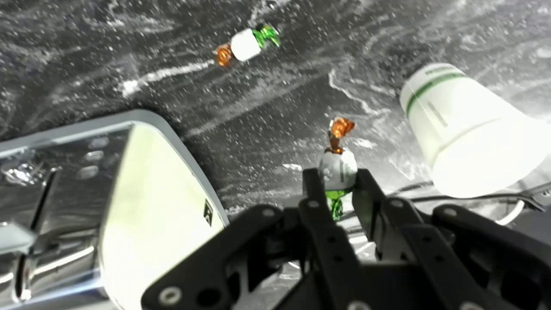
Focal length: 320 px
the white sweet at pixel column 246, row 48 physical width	22 mm.
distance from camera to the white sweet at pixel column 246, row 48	260 mm.
